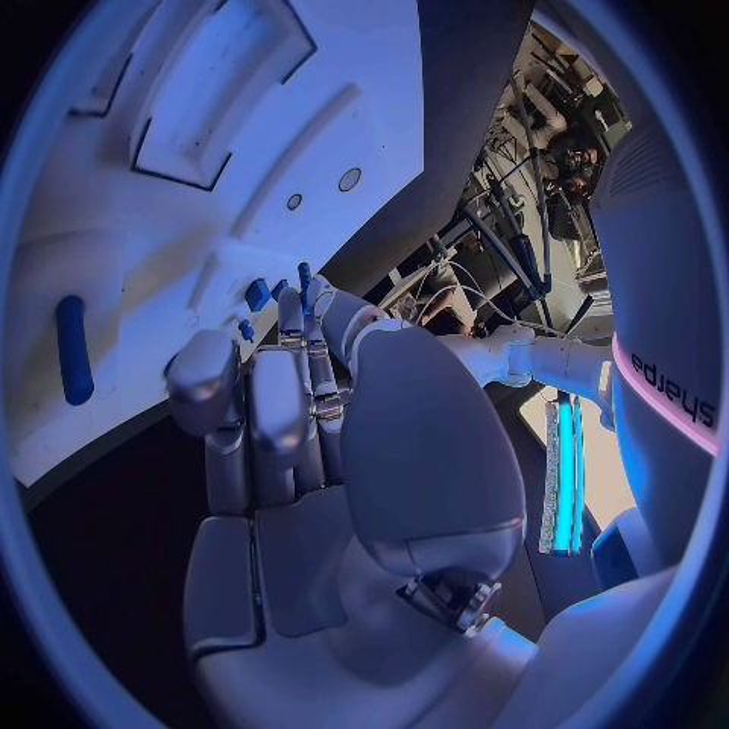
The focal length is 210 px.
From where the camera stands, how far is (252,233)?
127 mm

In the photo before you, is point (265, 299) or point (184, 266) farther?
point (265, 299)

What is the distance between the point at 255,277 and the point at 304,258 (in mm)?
62

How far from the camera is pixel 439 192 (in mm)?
309

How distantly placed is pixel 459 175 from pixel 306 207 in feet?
1.059

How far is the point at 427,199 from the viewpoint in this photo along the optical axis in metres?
0.310

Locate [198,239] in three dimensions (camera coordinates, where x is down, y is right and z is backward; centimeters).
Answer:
(-6.4, -10.3, -9.8)

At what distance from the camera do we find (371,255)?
38.9 cm

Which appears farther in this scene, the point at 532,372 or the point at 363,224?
the point at 532,372

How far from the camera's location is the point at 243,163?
82mm

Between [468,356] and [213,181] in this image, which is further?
[468,356]

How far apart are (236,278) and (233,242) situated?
0.037 meters

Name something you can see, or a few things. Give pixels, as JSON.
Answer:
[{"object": "blue cylinder", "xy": [73, 347]}]

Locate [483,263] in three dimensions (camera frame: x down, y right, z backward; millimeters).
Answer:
(-570, 880, -1215)

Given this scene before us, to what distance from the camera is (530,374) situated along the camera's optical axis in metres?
0.377

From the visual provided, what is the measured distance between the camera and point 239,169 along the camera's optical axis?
8.3 centimetres

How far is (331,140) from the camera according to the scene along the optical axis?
0.334 feet

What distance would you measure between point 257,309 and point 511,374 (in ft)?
1.644
